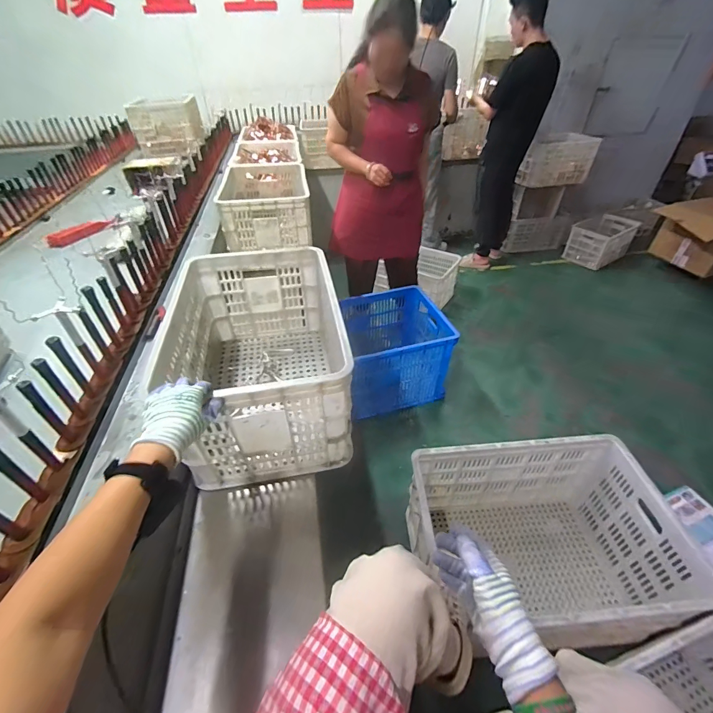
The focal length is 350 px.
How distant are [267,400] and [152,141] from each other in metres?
2.463

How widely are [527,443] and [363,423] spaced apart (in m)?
0.820

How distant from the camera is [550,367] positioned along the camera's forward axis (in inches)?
89.20

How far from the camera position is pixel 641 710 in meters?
0.345

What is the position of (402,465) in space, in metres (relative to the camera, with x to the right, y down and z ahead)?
(0.208, 0.493, 1.599)

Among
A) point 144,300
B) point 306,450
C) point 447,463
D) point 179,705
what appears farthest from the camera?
point 447,463

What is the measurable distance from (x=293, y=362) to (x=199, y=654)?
2.192ft

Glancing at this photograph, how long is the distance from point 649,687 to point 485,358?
225.4cm

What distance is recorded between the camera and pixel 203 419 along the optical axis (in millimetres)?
517

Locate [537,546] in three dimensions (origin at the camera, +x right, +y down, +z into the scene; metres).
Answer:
(0.708, 0.742, 1.374)

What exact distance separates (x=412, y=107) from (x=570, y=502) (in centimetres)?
175.6

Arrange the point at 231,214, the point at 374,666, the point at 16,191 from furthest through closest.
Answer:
1. the point at 16,191
2. the point at 231,214
3. the point at 374,666

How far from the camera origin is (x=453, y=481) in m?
1.293

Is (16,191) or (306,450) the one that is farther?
(16,191)

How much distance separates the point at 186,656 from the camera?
0.560 m

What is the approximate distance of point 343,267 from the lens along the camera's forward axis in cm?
221.7

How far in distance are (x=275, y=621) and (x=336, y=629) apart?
26.0 cm

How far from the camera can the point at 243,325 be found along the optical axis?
1.107 metres

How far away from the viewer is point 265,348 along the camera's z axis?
42.57 inches

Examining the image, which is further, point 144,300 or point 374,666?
point 144,300

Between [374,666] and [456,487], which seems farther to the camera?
[456,487]

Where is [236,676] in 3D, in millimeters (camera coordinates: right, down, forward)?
(-189, 504, 555)

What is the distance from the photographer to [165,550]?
0.652 m
